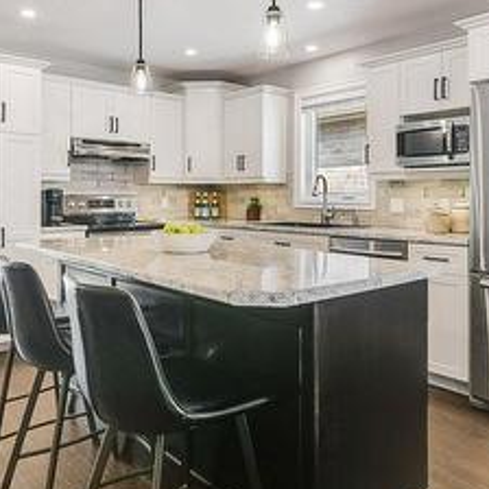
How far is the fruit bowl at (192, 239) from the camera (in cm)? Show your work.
Opposite edges: (161, 237), (216, 237)
Actual size ≈ 26.4 cm
Apparent size = 216 − 161 = 55 px
Focal length ≈ 550 px
Depth = focal length × actual size / apparent size = 550 × 26.4 / 55 = 264.0 cm
